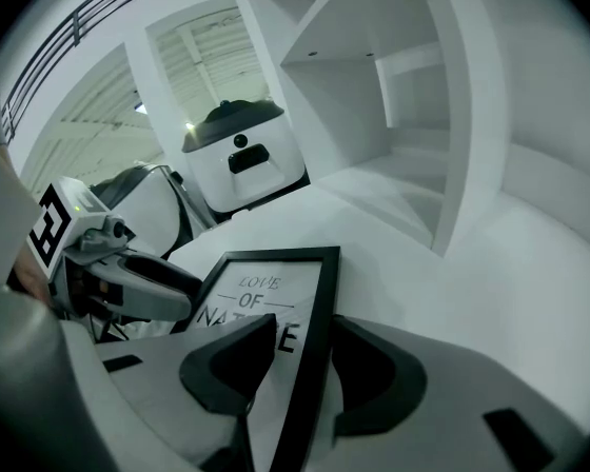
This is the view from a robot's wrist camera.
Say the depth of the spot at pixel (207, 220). That's 104 cm.
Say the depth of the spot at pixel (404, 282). That's 11 cm.
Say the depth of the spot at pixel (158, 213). That's 59 cm.
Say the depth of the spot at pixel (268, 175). That's 67 cm.
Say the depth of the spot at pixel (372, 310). That's 11 cm.
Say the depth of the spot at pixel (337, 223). That's 21 cm.
